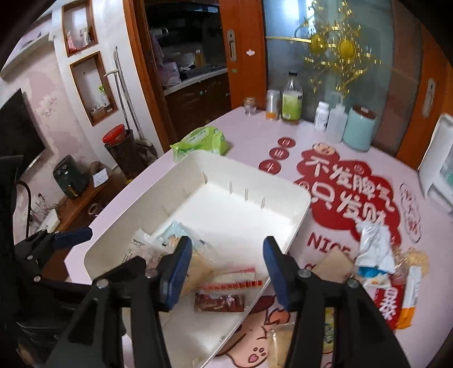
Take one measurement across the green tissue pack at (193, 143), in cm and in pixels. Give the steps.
True size ~ 14.5 cm
Opposite edges: (170, 147), (225, 138)
Size in pixels = sqrt((225 - 170)**2 + (147 - 138)**2) = 56 px
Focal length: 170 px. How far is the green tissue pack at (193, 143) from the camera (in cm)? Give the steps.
Depth = focal length * true size / size in pixels = 170 * 14.5 / 56 = 44.0 cm
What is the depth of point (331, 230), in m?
0.288
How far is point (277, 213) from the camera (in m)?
0.319
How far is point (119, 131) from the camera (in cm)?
103.8
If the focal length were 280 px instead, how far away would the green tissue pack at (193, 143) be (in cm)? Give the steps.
Depth = focal length * true size / size in pixels = 280 * 14.5 / 56 = 72.5 cm
